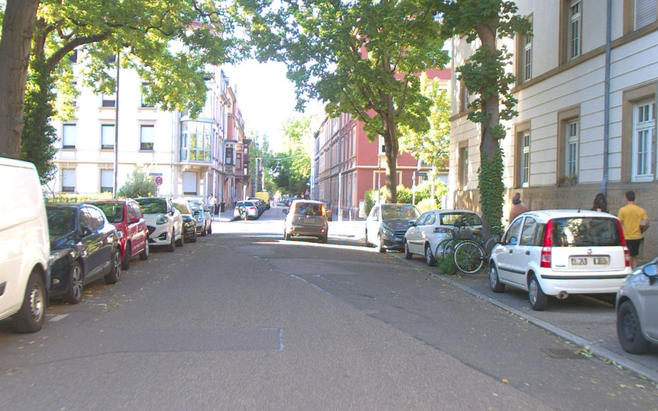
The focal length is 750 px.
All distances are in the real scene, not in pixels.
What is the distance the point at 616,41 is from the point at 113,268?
11.9 m

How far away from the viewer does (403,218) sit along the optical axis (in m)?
25.6

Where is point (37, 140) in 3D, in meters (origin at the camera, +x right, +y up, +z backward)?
(-11.99, 2.56, -30.94)

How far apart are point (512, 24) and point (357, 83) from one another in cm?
1447

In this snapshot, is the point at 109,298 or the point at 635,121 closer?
the point at 109,298

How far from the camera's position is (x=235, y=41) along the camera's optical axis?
30281 millimetres

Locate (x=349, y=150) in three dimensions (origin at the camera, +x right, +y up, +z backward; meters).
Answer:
(1.78, 4.62, -65.87)

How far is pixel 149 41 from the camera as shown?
31.8m

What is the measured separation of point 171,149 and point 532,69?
41302mm

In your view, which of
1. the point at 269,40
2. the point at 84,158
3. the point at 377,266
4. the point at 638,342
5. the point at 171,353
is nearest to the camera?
the point at 171,353

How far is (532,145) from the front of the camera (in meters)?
23.0

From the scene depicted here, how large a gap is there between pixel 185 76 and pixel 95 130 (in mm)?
25291

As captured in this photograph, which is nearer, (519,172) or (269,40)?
(519,172)

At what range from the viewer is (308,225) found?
28.1m

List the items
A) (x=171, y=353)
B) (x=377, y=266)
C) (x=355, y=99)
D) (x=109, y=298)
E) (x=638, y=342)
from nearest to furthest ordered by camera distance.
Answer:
(x=171, y=353) < (x=638, y=342) < (x=109, y=298) < (x=377, y=266) < (x=355, y=99)

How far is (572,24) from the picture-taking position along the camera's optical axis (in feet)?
67.5

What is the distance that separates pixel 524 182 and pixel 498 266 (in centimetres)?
1093

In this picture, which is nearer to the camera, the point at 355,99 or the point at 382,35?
the point at 382,35

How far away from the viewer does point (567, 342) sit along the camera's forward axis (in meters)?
9.18

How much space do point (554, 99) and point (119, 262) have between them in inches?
514

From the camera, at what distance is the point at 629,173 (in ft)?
54.9

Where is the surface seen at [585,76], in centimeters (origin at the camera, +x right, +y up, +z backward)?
(649, 313, -1903)

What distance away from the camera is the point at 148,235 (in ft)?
61.1
